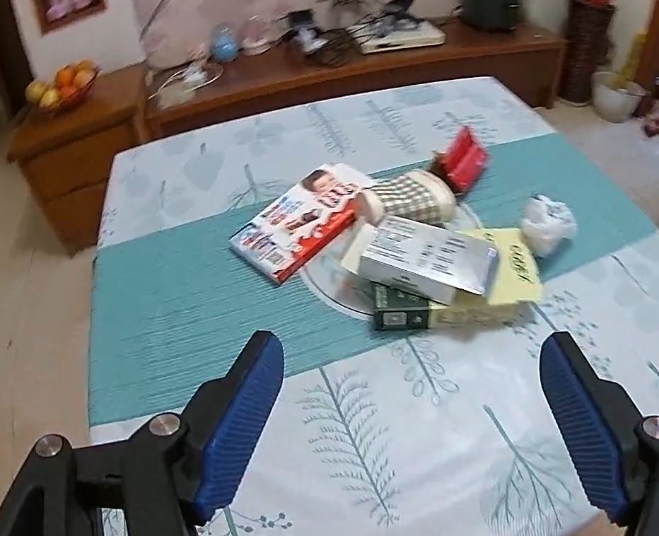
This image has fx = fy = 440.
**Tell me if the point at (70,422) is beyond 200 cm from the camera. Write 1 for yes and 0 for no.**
0

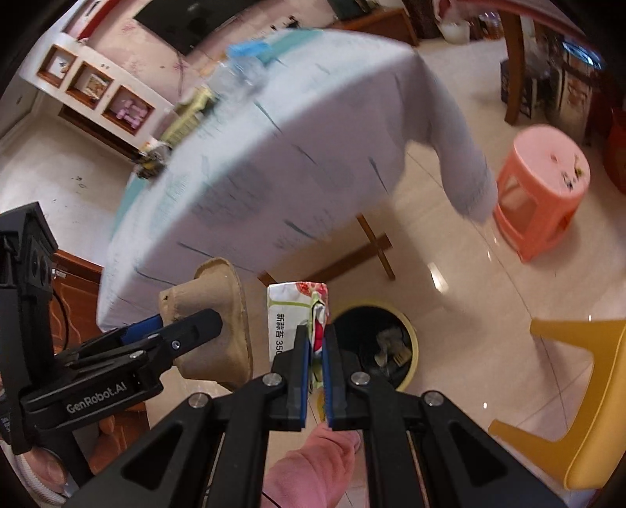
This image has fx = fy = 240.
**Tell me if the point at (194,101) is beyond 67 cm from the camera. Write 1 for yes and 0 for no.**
0

